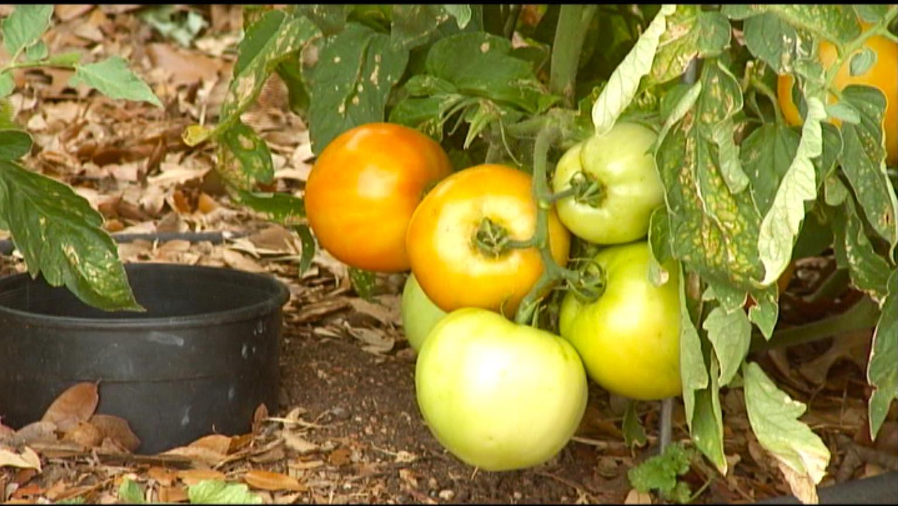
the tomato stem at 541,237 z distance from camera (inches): 36.9
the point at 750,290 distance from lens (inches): 35.2
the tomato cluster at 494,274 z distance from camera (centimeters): 95.1
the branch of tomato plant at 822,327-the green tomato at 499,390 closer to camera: green tomato
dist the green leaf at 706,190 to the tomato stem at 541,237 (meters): 0.088
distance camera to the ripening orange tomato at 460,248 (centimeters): 95.2
